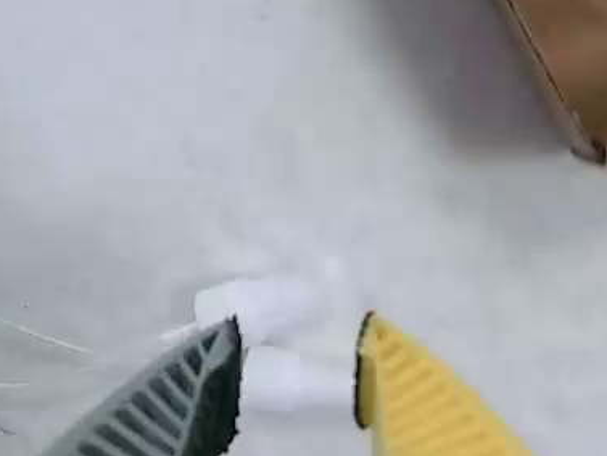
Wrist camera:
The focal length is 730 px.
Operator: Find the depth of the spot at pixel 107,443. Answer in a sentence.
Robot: Looking through the camera, the spot at pixel 107,443 is about 0.10 m away.
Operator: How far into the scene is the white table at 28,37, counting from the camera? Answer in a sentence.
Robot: In this image, the depth of the white table at 28,37 is roughly 0.29 m.
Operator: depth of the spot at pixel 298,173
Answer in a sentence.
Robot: Seen from the camera, the spot at pixel 298,173 lies at a depth of 0.27 m.
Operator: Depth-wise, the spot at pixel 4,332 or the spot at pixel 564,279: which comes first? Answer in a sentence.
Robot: Of the spot at pixel 4,332 and the spot at pixel 564,279, nearest the camera position is the spot at pixel 564,279.
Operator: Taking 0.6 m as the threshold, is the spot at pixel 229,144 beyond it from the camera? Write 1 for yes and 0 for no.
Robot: 0
